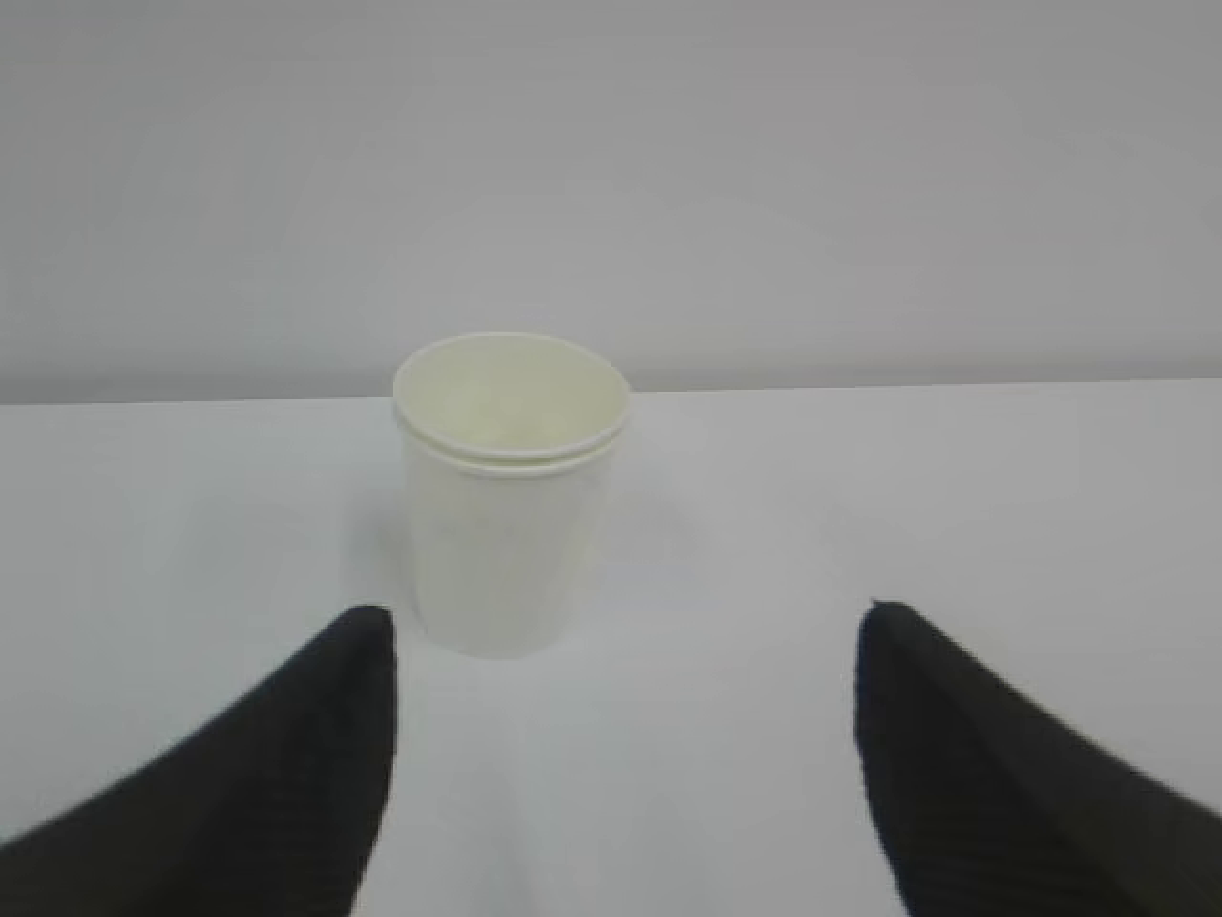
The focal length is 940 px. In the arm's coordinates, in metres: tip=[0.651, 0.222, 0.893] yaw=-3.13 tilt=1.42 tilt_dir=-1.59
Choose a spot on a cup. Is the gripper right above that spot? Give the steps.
Cup: pixel (510, 495)
Spot straight below the gripper: below the picture
Gap right in the picture ≈ -0.021 m
Gap up in the picture ≈ 0.124 m
Picture right, in the arm's axes = (cos(yaw), sin(yaw)) = (cos(-3.13), sin(-3.13)) = (-1.000, -0.012)
Picture up, in the arm's axes = (-sin(yaw), cos(yaw)) = (0.012, -1.000)
Move = gap right · picture right + gap up · picture up = -0.021 · (-1.000, -0.012) + 0.124 · (0.012, -1.000) = (0.022, -0.124) m
Goal = tip + move = (0.651, 0.222) + (0.022, -0.124) = (0.673, 0.098) m
Length of the move = √(0.022² + (-0.124)²) = 0.126 m
Lined up (within 0.02 m)? 0.126 ≥ 0.02, so no
